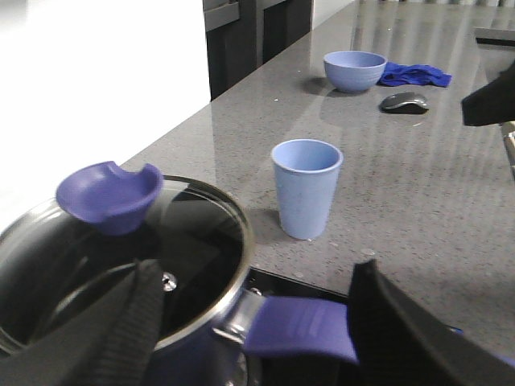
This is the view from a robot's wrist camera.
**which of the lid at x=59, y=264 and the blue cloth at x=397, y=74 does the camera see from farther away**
It's the blue cloth.

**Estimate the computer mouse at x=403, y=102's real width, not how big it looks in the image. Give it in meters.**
roughly 0.05 m

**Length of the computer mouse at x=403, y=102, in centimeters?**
9 cm.

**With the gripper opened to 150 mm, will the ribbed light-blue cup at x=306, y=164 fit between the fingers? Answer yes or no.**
Yes

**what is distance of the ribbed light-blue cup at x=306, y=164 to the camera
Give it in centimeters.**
That's 51 cm.

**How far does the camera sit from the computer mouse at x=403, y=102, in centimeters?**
Depth: 82 cm.

